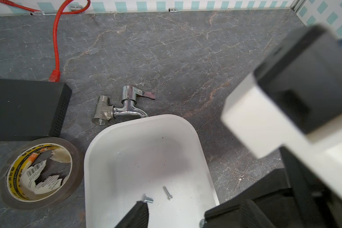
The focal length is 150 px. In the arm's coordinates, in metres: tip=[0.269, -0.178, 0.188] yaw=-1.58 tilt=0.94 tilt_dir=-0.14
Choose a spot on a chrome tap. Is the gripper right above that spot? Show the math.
Chrome tap: at (121, 109)
Going straight down, the gripper lands at: (173, 206)
Error right in the image ≈ -0.110 m
Error up in the image ≈ 0.156 m
Image right, in the arm's axes = (cos(yaw), sin(yaw)) = (cos(-1.58), sin(-1.58)) = (-0.009, -1.000)
Image up, in the arm's axes = (-sin(yaw), cos(yaw)) = (1.000, -0.009)
Move = error right · image right + error up · image up = -0.110 · (-0.009, -1.000) + 0.156 · (1.000, -0.009) = (0.157, 0.109) m
Target = tip + move = (0.269, -0.178) + (0.157, 0.109) = (0.426, -0.069) m
Distance to move = √(0.157² + 0.109²) = 0.191 m
Lined up (within 0.02 m)? 0.191 ≥ 0.02, so no
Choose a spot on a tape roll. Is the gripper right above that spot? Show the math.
Tape roll: at (39, 172)
Going straight down, the gripper lands at: (173, 206)
Error right in the image ≈ -0.206 m
Error up in the image ≈ 0.044 m
Image right, in the arm's axes = (cos(yaw), sin(yaw)) = (cos(-1.58), sin(-1.58)) = (-0.009, -1.000)
Image up, in the arm's axes = (-sin(yaw), cos(yaw)) = (1.000, -0.009)
Move = error right · image right + error up · image up = -0.206 · (-0.009, -1.000) + 0.044 · (1.000, -0.009) = (0.046, 0.206) m
Target = tip + move = (0.269, -0.178) + (0.046, 0.206) = (0.315, 0.028) m
Distance to move = √(0.046² + 0.206²) = 0.211 m
Lined up (within 0.02 m)? 0.211 ≥ 0.02, so no
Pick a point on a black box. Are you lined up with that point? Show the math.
Black box: at (21, 109)
Going straight down, the gripper lands at: (173, 206)
Error right in the image ≈ -0.260 m
Error up in the image ≈ 0.136 m
Image right, in the arm's axes = (cos(yaw), sin(yaw)) = (cos(-1.58), sin(-1.58)) = (-0.009, -1.000)
Image up, in the arm's axes = (-sin(yaw), cos(yaw)) = (1.000, -0.009)
Move = error right · image right + error up · image up = -0.260 · (-0.009, -1.000) + 0.136 · (1.000, -0.009) = (0.138, 0.259) m
Target = tip + move = (0.269, -0.178) + (0.138, 0.259) = (0.407, 0.081) m
Distance to move = √(0.138² + 0.259²) = 0.293 m
Lined up (within 0.02 m)? 0.293 ≥ 0.02, so no
